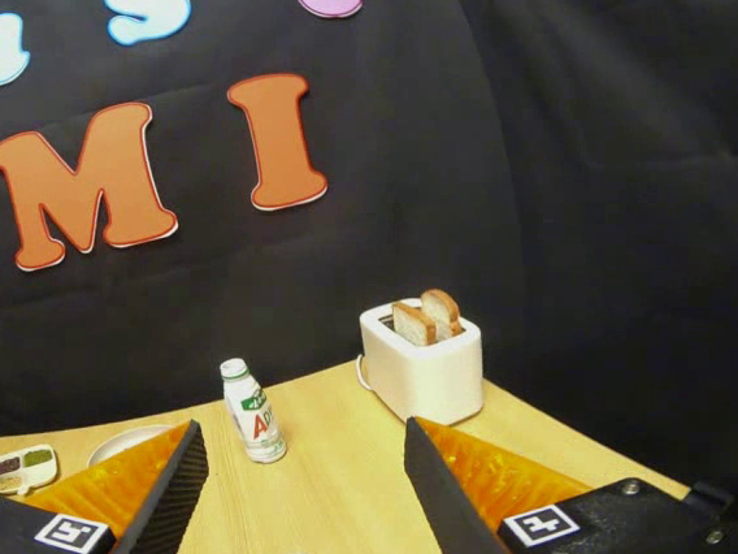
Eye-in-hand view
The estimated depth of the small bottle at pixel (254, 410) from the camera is 534 mm.
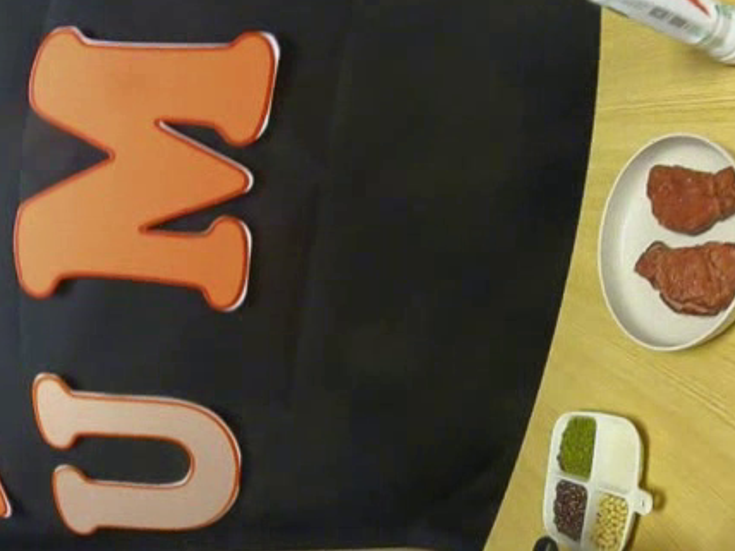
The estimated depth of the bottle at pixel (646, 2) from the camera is 331 mm.
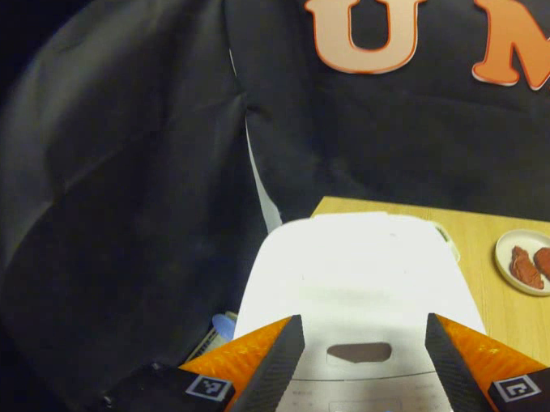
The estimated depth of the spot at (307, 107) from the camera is 770 mm.
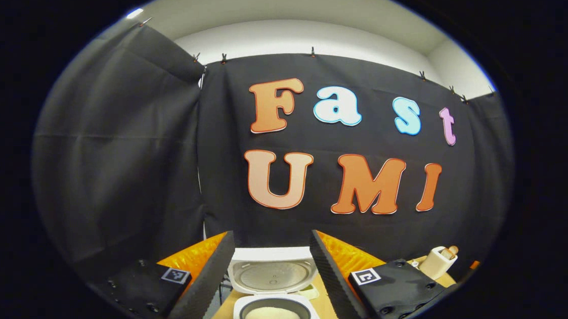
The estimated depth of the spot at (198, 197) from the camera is 817 mm.
